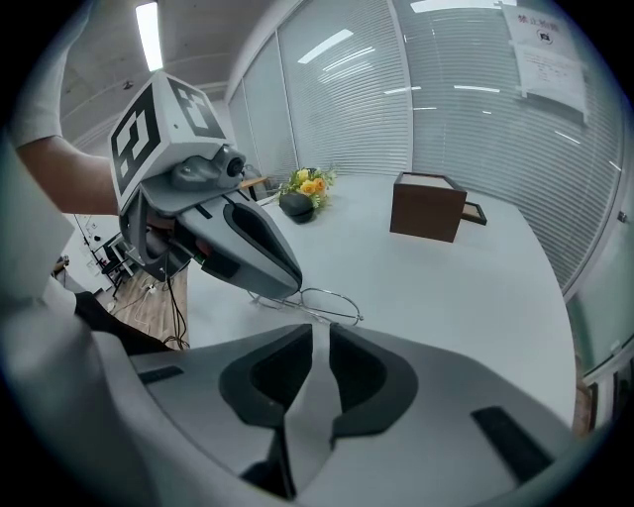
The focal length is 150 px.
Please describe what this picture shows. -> A wide-angle view shows a person operating a grey hand-held gripper with black-and-white markers over a white table, in a room with glass partitions and blinds.
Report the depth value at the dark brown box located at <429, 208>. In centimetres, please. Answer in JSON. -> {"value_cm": 22.1}
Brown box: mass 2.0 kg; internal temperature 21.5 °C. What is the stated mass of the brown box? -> The stated mass of the brown box is 2.0 kg.
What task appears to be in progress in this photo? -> Handling a wire object with grippers
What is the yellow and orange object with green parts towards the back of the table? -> A bunch of flowers
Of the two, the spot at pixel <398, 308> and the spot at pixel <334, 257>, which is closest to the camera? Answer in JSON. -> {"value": "spot at pixel <398, 308>"}
